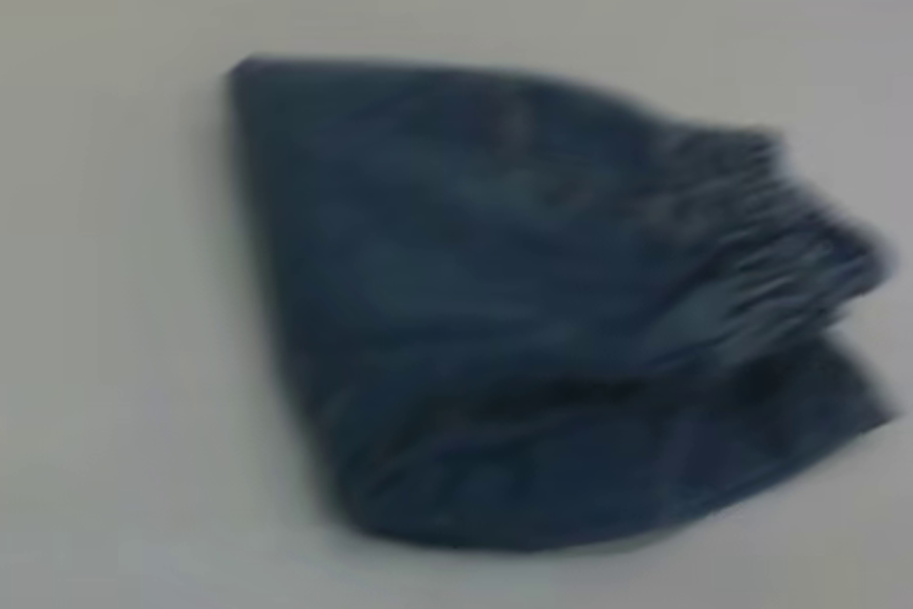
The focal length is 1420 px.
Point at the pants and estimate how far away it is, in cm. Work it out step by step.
Position in the image: (544, 312)
Edges: (270, 305), (844, 305)
Size in the image = 844 - 270 = 574 px
Real size ≈ 24.6 cm
Depth = focal length · real size / size in the image = 1420 · 24.6 / 574 = 60.9 cm
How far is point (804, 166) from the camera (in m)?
0.74
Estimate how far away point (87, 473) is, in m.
0.55
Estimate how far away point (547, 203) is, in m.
0.63
